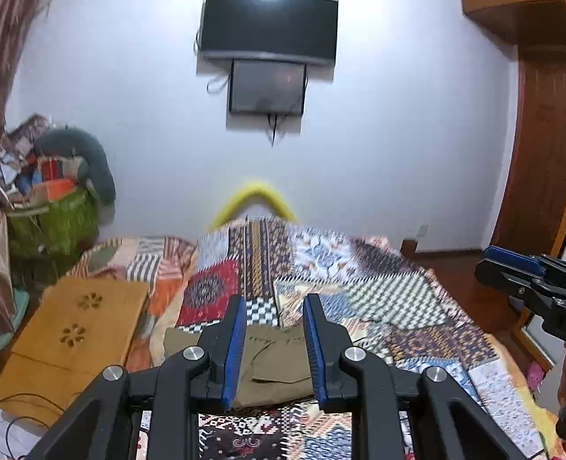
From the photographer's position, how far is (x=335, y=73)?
135.5 centimetres

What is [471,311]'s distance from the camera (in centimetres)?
141.7

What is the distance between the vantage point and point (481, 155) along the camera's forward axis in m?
1.71

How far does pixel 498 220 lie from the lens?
1.86 meters

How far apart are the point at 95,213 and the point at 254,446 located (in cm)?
160.1

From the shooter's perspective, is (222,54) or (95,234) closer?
(222,54)

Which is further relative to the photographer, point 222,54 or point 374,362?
point 222,54

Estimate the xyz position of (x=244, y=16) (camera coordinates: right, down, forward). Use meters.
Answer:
(-0.193, -1.119, 1.089)

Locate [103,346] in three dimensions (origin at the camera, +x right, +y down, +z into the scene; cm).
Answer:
(-40.7, 26.4, 47.2)

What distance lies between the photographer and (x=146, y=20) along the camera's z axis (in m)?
1.04

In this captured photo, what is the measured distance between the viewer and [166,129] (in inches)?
52.78

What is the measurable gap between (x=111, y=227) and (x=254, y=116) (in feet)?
3.68

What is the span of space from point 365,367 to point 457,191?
223.6 centimetres

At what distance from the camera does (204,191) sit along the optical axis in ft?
5.00

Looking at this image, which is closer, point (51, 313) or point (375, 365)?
point (375, 365)

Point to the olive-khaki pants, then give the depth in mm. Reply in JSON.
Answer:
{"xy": [271, 365], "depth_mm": 402}

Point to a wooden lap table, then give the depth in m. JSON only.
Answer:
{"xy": [86, 325], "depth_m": 0.513}

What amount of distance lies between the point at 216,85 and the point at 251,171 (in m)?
0.53

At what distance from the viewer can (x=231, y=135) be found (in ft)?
4.67
